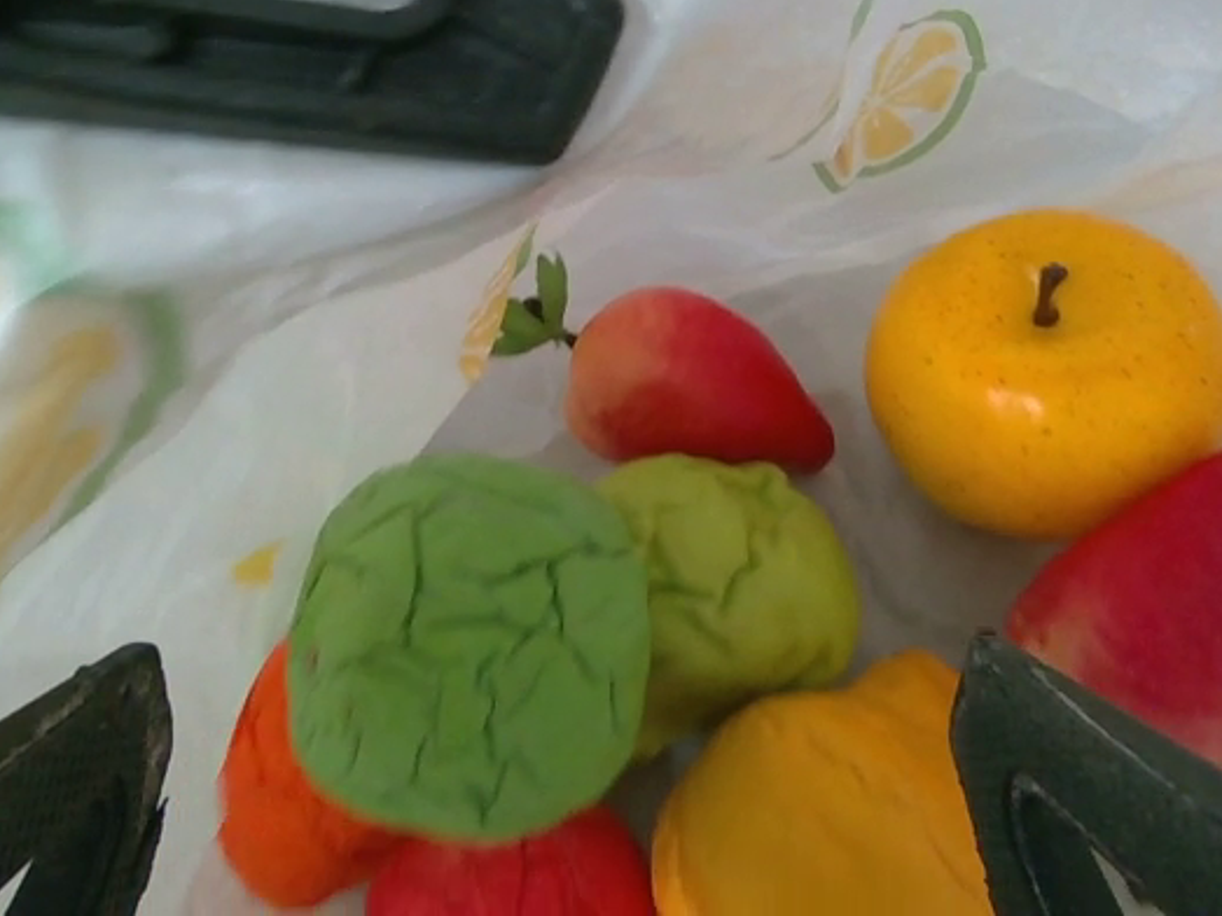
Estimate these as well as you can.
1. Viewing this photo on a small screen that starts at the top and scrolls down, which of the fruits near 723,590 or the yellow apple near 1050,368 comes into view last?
the fruits
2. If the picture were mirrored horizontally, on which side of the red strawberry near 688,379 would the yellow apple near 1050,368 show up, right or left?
left
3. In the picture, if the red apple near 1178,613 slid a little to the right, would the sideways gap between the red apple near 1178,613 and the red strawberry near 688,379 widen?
yes
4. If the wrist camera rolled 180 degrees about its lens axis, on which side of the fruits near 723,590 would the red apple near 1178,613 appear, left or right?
left
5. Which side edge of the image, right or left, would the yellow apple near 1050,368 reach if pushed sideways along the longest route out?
left
